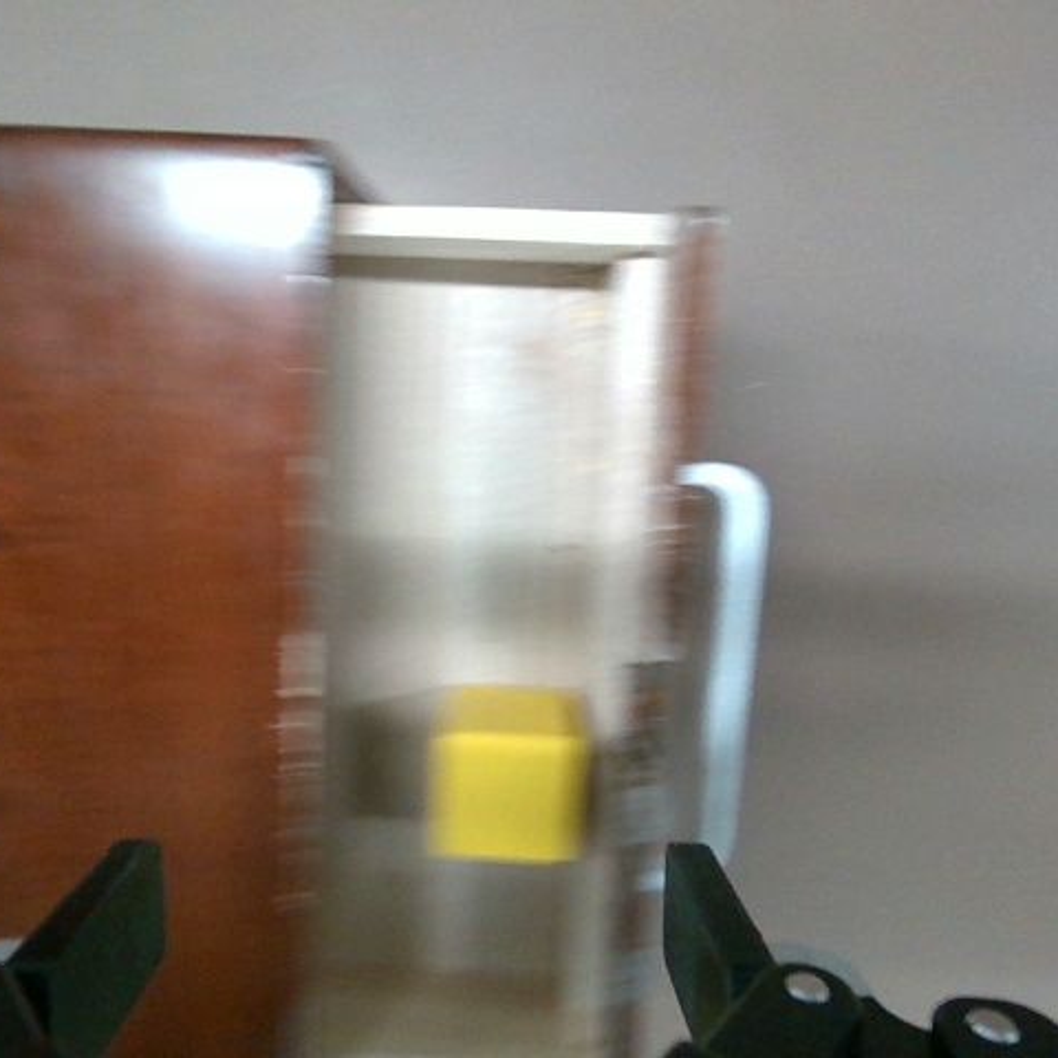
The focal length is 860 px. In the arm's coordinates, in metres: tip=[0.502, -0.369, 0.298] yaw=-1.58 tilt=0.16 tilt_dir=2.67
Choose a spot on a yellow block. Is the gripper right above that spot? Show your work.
Yellow block: pixel (510, 750)
Going straight down, the gripper lands at: (478, 579)
Offset right in the image ≈ 0.014 m
Offset up in the image ≈ -0.047 m
Image right, in the arm's axes = (cos(yaw), sin(yaw)) = (cos(-1.58), sin(-1.58)) = (-0.009, -1.000)
Image up, in the arm's axes = (-sin(yaw), cos(yaw)) = (1.000, -0.009)
Move = offset right * image right + offset up * image up = 0.014 * (-0.009, -1.000) + (-0.047) * (1.000, -0.009) = (-0.047, -0.014) m
Target = tip + move = (0.502, -0.369) + (-0.047, -0.014) = (0.455, -0.383) m
Distance to move = sqrt((-0.047)^2 + (-0.014)^2) = 0.049 m
Lined up (within 0.02 m)? 0.049 >= 0.02, so no
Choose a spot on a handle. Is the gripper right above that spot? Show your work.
Handle: pixel (719, 479)
Going straight down, the gripper lands at: (478, 579)
Offset right in the image ≈ 0.100 m
Offset up in the image ≈ 0.040 m
Image right, in the arm's axes = (cos(yaw), sin(yaw)) = (cos(-1.58), sin(-1.58)) = (-0.009, -1.000)
Image up, in the arm's axes = (-sin(yaw), cos(yaw)) = (1.000, -0.009)
Move = offset right * image right + offset up * image up = 0.100 * (-0.009, -1.000) + 0.040 * (1.000, -0.009) = (0.039, -0.100) m
Target = tip + move = (0.502, -0.369) + (0.039, -0.100) = (0.541, -0.469) m
Distance to move = sqrt(0.039^2 + (-0.100)^2) = 0.107 m
Lined up (within 0.02 m)? 0.107 >= 0.02, so no
